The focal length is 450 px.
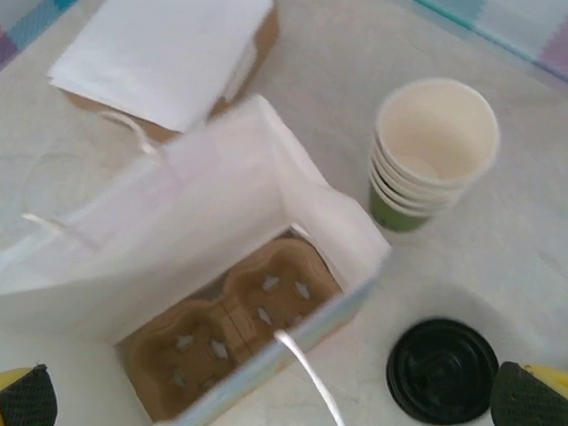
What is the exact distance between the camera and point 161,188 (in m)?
0.265

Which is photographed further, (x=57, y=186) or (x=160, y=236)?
(x=57, y=186)

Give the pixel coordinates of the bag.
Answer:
[191, 208]

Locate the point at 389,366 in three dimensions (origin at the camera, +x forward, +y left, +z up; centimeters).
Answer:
(40.4, -9.5, -13.9)

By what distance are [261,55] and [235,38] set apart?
0.054 m

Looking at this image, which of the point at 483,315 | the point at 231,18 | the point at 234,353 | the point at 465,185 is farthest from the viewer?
the point at 231,18

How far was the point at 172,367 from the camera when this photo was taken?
0.437 metres

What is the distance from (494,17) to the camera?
55.5cm

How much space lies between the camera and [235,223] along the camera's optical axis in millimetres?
365

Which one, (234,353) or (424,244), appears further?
(424,244)

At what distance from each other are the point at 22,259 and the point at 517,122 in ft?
1.704

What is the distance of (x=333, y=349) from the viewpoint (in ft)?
1.488

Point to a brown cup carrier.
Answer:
[231,327]

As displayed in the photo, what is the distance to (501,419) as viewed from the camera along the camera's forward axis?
92 millimetres

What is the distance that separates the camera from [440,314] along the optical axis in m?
0.459

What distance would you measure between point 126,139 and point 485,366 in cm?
46.3

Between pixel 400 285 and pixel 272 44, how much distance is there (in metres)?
0.342

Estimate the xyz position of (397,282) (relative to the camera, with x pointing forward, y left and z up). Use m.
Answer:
(0.472, -0.118, -0.073)

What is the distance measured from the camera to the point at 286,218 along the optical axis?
422 millimetres
